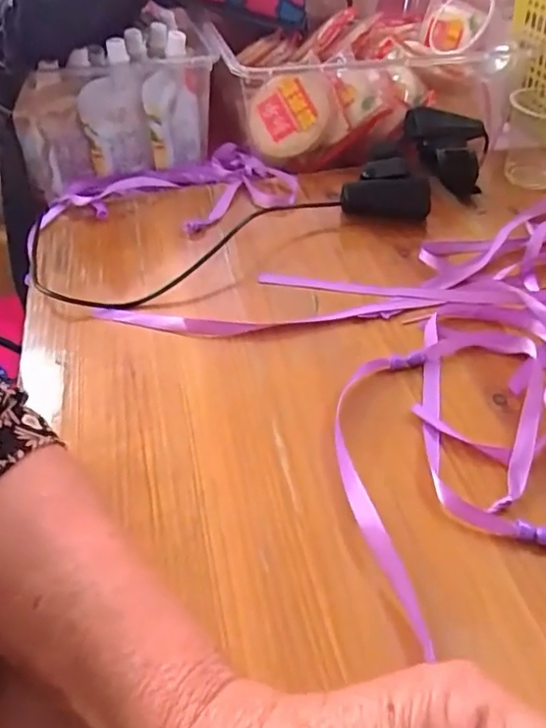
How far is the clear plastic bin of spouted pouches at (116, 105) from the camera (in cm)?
53.4
